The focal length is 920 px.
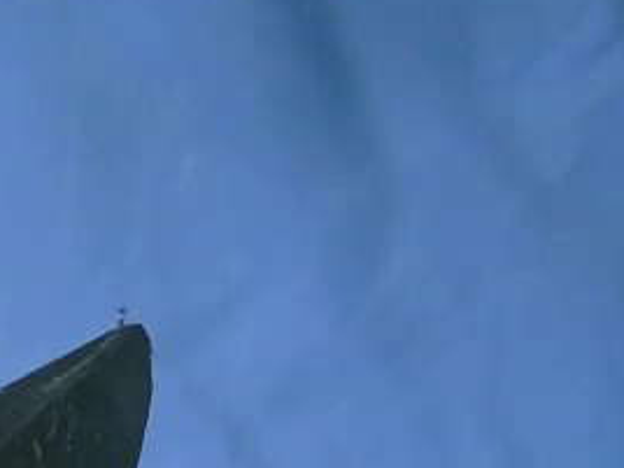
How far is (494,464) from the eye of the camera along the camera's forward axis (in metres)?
0.306

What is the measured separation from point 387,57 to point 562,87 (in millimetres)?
47

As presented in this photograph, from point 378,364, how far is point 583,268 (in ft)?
0.230

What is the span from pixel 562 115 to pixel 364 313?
0.084 m

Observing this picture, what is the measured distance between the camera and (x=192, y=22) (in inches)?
9.14

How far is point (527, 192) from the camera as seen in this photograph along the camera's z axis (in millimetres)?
252

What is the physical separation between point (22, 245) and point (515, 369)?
153 millimetres

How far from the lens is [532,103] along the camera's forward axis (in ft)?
0.783

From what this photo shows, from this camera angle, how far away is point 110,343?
5.49 inches

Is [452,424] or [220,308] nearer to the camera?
[220,308]

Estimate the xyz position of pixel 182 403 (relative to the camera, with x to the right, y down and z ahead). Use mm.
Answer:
(-41, 54, 299)

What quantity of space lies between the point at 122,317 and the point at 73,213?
0.118 ft

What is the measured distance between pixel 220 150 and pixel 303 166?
23 millimetres

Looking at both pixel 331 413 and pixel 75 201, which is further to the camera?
pixel 331 413

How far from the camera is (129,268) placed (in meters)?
0.275

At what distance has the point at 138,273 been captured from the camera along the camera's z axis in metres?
0.275

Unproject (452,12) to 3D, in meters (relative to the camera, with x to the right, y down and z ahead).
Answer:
(0.035, -0.055, 0.227)

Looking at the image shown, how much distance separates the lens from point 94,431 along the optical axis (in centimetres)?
12.9

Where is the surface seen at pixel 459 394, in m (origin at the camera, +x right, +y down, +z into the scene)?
(0.048, 0.052, 0.292)

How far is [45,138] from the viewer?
255mm
